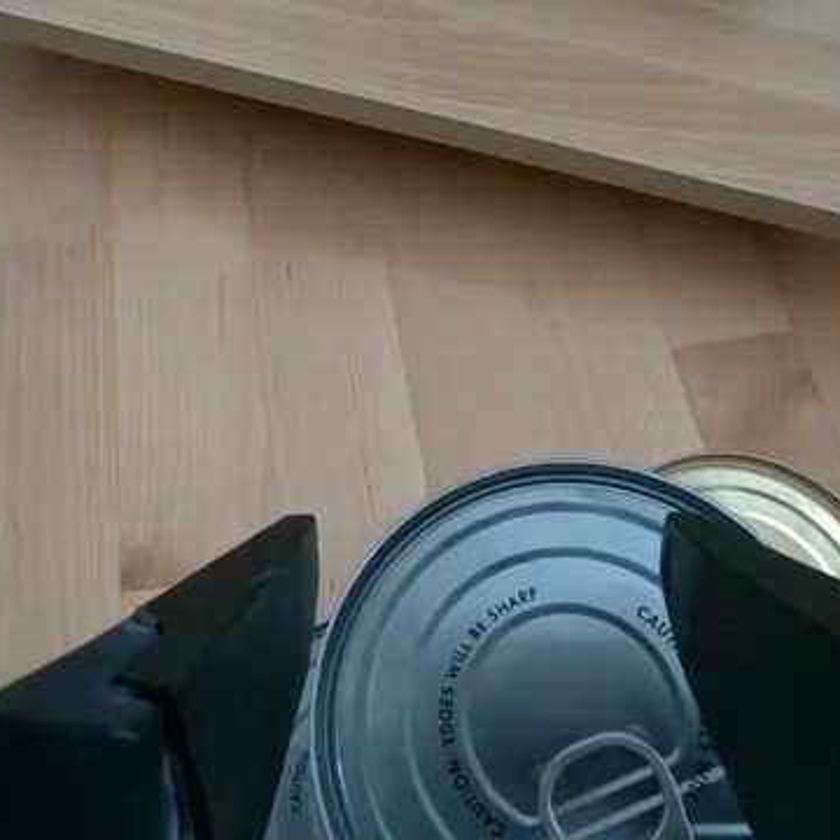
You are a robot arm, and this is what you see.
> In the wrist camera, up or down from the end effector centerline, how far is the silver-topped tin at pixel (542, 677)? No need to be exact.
3 centimeters down
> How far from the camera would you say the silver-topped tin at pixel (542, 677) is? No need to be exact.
13 centimeters
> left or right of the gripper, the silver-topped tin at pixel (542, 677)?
Right
